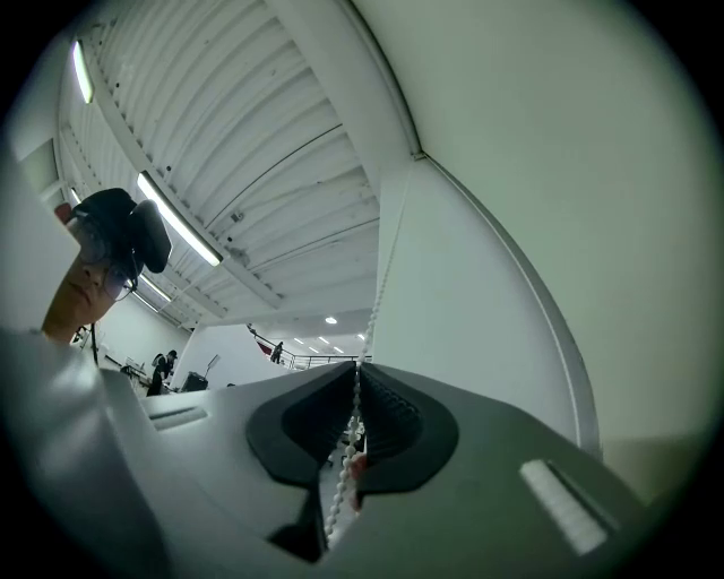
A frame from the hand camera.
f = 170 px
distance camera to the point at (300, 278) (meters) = 1.94
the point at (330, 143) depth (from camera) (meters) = 0.86
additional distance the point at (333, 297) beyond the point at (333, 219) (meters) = 0.60
